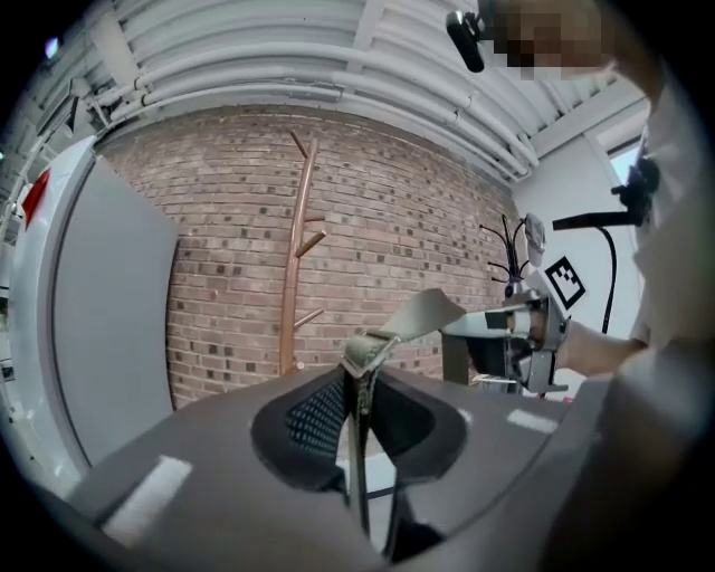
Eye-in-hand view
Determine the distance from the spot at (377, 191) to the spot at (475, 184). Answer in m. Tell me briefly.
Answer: Around 1.030m, point to point.
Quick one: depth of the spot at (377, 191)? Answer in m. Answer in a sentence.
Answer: It's about 0.864m away.
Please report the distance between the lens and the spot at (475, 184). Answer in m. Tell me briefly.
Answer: Around 1.158m.
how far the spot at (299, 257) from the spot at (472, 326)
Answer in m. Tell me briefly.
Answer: Looks like 0.369m.
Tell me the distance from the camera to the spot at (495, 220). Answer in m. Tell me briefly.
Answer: Close to 1.166m.
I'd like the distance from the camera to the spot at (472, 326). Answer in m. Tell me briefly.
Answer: 0.161m from the camera.
